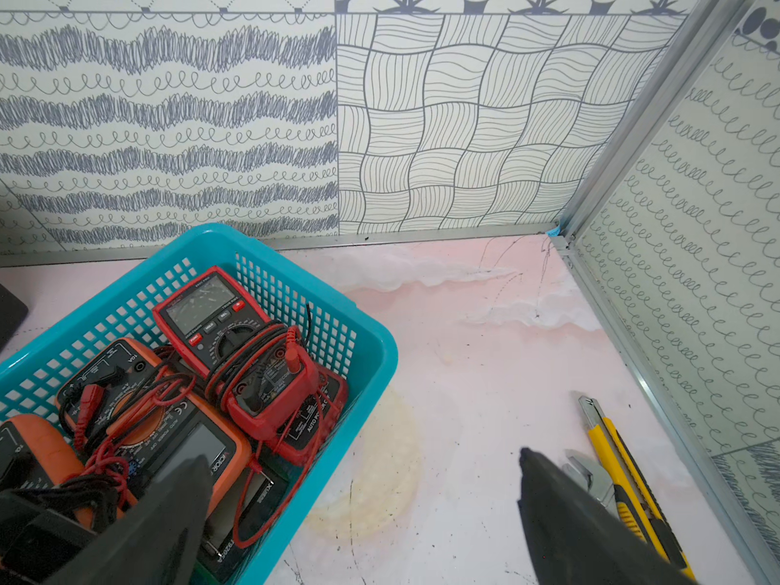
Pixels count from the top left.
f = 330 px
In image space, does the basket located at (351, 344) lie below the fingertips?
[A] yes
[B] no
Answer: [B] no
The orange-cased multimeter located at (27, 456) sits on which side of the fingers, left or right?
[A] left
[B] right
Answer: [A] left
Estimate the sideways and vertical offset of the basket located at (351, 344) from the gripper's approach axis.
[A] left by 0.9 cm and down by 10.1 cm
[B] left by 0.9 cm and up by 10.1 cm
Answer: [A] left by 0.9 cm and down by 10.1 cm
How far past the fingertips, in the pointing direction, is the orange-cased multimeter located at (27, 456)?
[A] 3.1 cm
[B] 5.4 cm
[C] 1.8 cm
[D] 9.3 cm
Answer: [D] 9.3 cm
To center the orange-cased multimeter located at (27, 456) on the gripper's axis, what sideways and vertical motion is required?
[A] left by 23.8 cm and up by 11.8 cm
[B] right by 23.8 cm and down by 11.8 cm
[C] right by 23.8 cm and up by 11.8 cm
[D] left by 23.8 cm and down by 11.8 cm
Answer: [D] left by 23.8 cm and down by 11.8 cm
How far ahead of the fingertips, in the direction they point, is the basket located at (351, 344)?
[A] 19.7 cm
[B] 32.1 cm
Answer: [A] 19.7 cm
